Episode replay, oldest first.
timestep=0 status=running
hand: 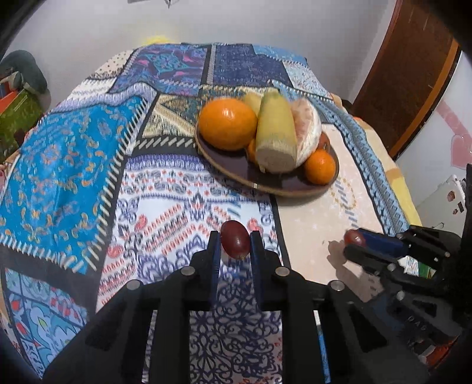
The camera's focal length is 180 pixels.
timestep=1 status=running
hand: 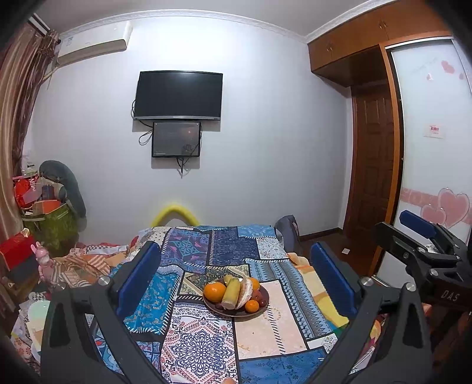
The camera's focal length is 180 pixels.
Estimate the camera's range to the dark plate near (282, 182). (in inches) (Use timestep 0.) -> 7.4
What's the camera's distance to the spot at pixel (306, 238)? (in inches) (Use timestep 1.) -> 81.2
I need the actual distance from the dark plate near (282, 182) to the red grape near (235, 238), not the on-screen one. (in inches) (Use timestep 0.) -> 3.6
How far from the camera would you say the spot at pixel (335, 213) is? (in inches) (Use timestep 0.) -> 7.5
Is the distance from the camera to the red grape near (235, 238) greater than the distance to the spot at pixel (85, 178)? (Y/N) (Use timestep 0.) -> N
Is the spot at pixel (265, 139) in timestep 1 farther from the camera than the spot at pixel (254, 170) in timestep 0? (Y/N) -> Y
